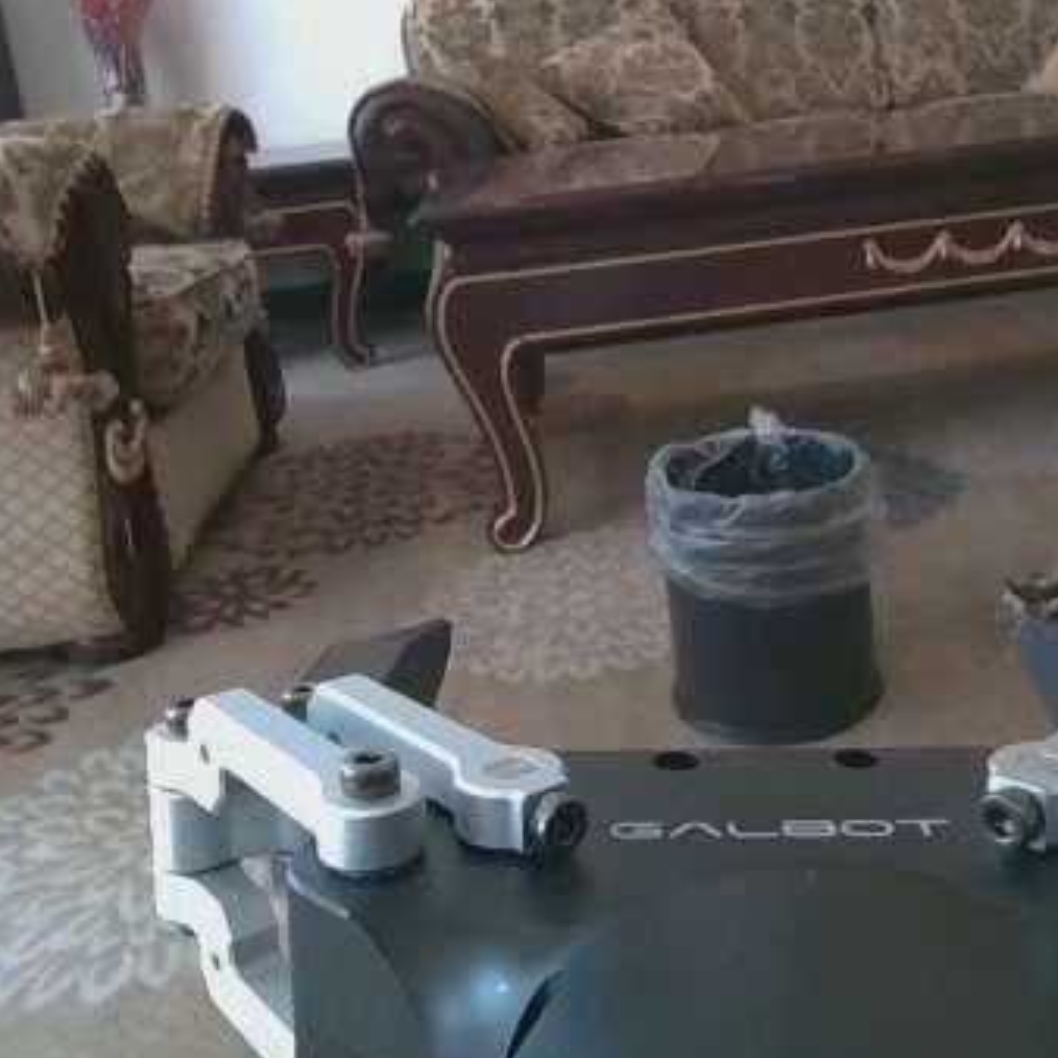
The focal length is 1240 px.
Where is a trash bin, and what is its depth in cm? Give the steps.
Position in the image: (765, 514)
Edges: (667, 591), (869, 567)
Span in pixels = √((869 - 667)² + (591 - 567)²) = 203 px
True span ≈ 20.2 cm
Distance = focal length × true span / span in pixels = 1240 × 20.2 / 203 = 123.4 cm
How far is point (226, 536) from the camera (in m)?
1.971
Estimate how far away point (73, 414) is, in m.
1.490
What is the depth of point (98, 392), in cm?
135.6
